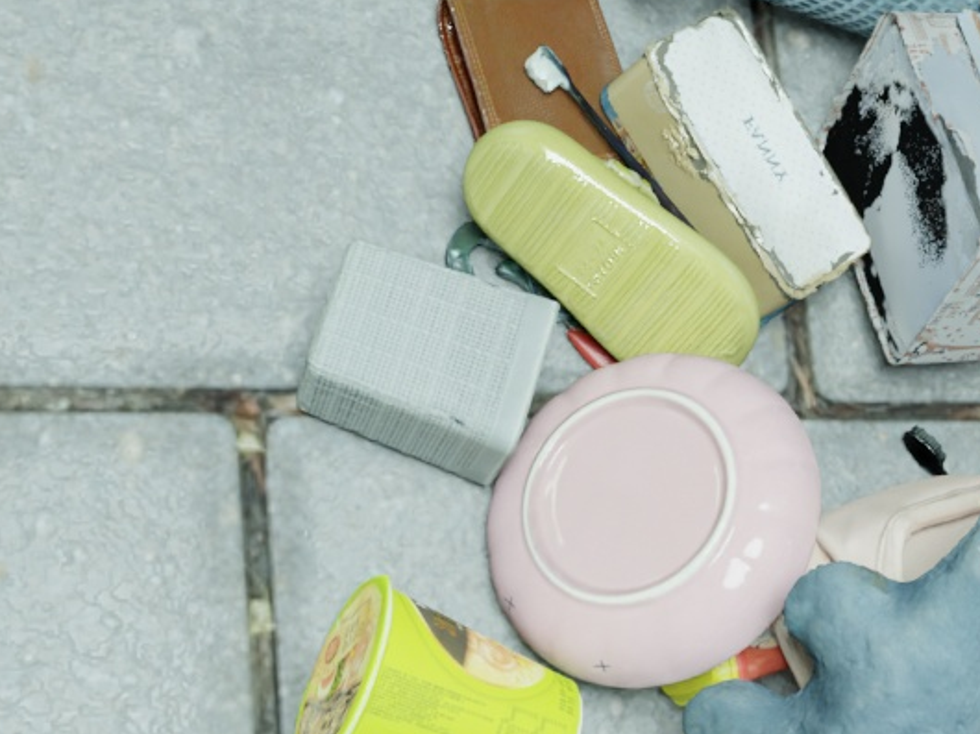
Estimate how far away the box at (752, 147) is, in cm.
100.3
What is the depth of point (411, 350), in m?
0.864
